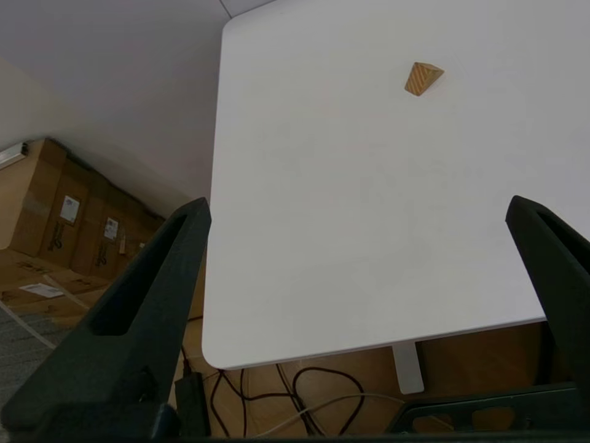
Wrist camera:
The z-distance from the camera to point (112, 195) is 1.230 meters.
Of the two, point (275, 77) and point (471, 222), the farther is point (275, 77).
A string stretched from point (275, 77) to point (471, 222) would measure 0.368 meters.
